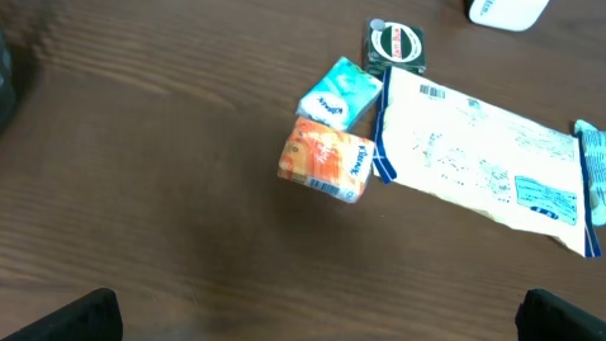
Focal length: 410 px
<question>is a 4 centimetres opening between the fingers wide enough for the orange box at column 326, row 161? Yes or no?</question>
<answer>no</answer>
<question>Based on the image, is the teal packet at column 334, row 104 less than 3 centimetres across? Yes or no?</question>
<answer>no</answer>
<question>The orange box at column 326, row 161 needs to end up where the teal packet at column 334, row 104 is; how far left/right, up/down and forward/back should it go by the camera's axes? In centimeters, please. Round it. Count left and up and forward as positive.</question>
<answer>(-1, +5, +2)</answer>
